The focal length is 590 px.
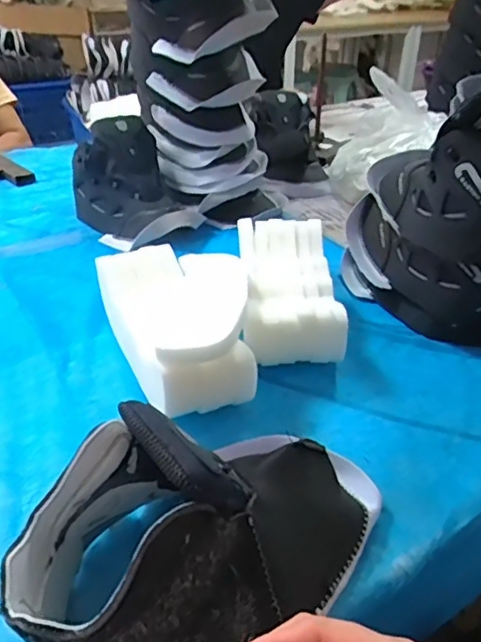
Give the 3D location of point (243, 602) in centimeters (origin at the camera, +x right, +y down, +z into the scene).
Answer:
(0.2, 17.8, 36.6)

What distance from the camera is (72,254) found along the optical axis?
0.898 m

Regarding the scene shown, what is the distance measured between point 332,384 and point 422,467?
0.137 metres

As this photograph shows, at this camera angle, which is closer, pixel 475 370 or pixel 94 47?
pixel 475 370

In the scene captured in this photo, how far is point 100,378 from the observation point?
64.5 cm

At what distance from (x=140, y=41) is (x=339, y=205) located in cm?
40.1

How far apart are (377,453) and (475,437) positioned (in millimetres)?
101

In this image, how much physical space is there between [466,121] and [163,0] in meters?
0.479

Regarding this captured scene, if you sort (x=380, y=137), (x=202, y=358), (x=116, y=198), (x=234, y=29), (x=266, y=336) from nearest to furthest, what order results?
(x=202, y=358) → (x=266, y=336) → (x=234, y=29) → (x=116, y=198) → (x=380, y=137)

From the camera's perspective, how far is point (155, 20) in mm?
851

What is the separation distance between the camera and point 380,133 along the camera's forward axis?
1057 mm

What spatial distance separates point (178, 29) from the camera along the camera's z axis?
0.839 metres

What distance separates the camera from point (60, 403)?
0.611 metres

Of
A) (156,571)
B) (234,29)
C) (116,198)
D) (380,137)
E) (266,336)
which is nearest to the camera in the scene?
(156,571)

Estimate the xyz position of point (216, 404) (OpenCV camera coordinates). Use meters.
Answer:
(-0.023, 0.080, 0.563)

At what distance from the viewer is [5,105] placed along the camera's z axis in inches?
59.63

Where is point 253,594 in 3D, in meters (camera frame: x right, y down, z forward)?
(0.008, 0.177, 0.374)

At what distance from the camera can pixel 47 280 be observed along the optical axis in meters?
0.819

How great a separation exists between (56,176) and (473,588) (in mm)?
1014

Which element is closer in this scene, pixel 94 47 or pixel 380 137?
pixel 380 137

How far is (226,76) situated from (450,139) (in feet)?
1.500

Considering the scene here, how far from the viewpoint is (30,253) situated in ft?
2.943
